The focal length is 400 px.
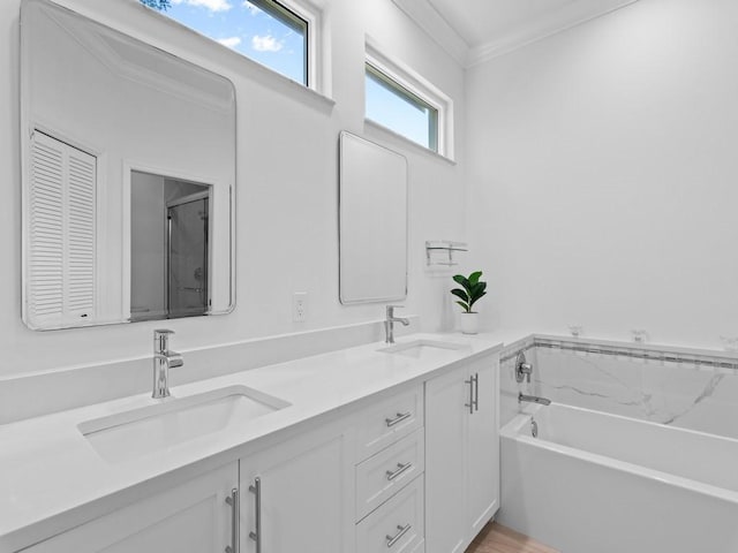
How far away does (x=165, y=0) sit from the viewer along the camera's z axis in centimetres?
128

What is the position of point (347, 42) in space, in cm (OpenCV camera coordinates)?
(-10, -111, 188)

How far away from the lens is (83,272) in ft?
3.50

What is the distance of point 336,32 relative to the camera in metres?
1.83

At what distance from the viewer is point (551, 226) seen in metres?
2.59

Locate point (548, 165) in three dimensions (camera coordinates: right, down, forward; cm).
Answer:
(118, -73, 261)

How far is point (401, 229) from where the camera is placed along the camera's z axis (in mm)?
2266

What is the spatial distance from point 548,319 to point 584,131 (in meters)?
1.20

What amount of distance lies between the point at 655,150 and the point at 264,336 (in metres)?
2.33

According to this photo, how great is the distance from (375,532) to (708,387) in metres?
1.95

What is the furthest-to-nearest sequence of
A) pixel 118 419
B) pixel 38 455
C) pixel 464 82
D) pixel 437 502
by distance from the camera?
pixel 464 82, pixel 437 502, pixel 118 419, pixel 38 455

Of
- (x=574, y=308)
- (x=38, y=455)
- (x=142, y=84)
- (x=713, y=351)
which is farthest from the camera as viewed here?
(x=574, y=308)

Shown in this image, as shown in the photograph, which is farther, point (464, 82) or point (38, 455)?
point (464, 82)

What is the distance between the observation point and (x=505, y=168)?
2.79 m

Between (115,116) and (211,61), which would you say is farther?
(211,61)

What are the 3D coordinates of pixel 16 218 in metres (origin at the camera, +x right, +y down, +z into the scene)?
(-0.85, -0.14, 0.96)

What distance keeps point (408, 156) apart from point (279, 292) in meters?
1.25

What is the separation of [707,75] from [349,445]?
2.60 m

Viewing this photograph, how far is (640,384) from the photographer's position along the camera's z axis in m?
2.22

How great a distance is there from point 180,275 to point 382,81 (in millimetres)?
1682

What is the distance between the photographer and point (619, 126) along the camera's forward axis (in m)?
2.35

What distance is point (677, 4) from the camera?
2.17 meters

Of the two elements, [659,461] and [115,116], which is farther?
[659,461]
